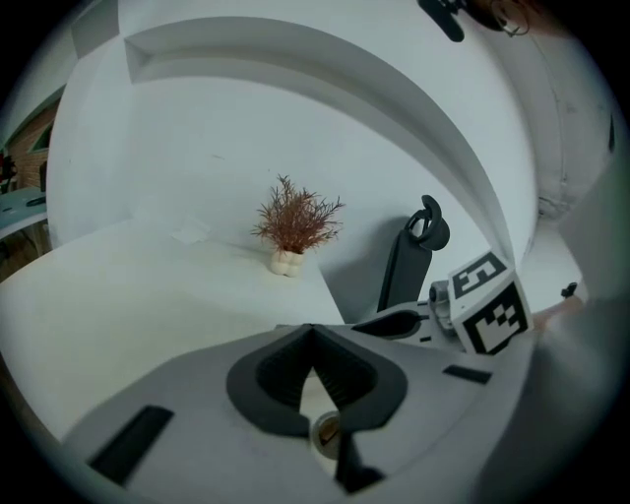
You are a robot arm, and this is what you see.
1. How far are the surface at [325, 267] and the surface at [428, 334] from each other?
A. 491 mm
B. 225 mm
A
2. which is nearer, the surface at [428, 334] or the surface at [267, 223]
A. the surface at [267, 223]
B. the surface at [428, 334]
B
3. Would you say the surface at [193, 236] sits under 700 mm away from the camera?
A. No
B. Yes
B
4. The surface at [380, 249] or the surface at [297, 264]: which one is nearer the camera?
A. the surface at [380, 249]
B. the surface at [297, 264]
B
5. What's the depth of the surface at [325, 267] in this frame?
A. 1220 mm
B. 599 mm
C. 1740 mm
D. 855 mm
B
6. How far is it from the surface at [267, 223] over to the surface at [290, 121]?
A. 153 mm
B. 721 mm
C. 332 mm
C
